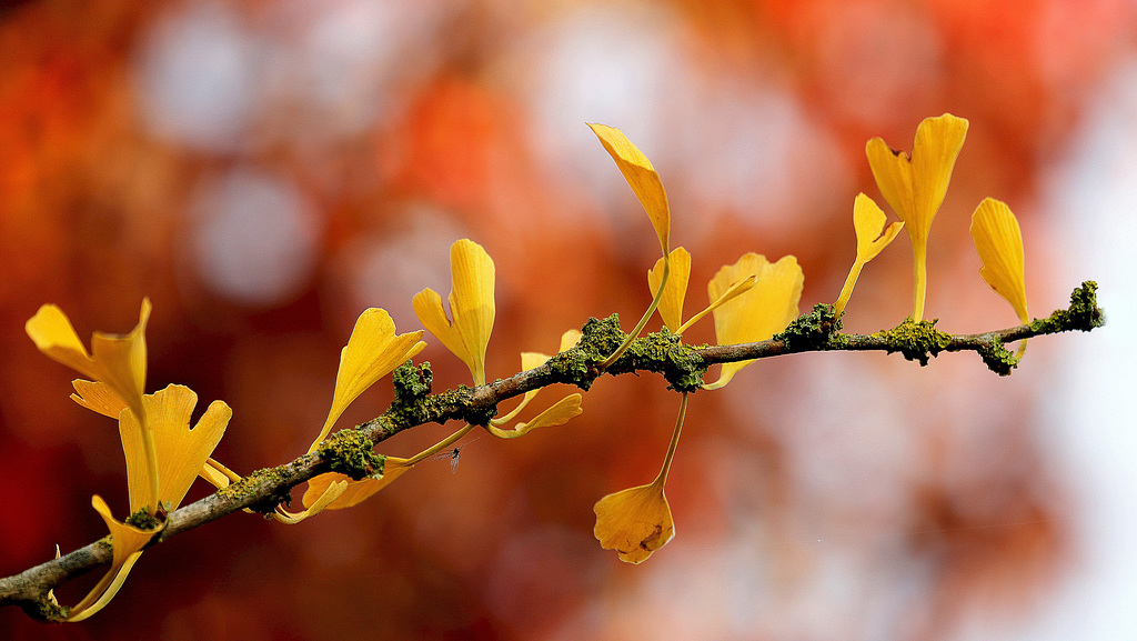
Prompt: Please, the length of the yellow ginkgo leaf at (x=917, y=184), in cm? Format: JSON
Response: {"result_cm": 5.1}

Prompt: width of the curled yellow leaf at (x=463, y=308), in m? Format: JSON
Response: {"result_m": 0.020}

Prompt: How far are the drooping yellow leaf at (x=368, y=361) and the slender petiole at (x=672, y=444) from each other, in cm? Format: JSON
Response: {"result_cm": 7.7}

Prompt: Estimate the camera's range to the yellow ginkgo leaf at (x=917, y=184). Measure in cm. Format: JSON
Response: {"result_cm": 21.9}

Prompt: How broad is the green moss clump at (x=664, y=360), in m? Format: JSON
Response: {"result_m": 0.013}

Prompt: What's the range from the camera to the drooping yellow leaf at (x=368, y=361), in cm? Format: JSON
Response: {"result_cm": 20.2}

